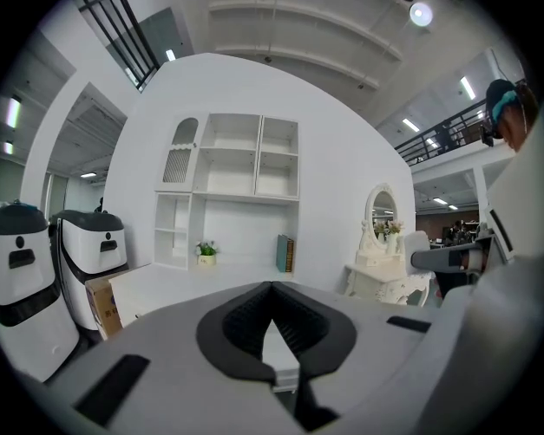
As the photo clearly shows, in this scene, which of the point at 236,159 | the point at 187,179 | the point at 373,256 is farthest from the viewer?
the point at 373,256

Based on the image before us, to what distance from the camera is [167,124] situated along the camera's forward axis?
931mm

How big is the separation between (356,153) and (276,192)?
986mm

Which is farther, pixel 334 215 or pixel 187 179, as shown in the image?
pixel 334 215

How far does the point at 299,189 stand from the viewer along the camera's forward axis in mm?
838

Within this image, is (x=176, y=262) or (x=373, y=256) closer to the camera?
(x=176, y=262)

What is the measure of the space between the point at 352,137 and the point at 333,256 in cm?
128.7

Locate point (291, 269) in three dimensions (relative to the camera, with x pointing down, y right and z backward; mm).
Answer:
(356, 132, -862)

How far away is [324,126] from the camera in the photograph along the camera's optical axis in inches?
44.59

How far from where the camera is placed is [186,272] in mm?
688

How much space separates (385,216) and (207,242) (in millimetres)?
1840

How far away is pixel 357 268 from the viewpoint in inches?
39.25

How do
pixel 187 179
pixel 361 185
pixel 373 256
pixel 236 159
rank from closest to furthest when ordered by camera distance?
pixel 187 179
pixel 236 159
pixel 373 256
pixel 361 185

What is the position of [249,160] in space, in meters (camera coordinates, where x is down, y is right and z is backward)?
(-0.436, -0.171, -0.949)

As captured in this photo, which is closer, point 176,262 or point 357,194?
point 176,262

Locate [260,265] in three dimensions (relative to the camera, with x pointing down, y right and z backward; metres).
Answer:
(0.377, -0.088, -0.985)

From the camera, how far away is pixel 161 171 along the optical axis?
0.711 meters

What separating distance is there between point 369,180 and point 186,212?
70.40 inches

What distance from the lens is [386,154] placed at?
127.4 cm

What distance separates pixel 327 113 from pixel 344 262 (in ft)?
5.156

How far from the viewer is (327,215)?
1.086m

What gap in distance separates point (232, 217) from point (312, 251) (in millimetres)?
711

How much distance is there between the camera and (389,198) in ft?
3.948
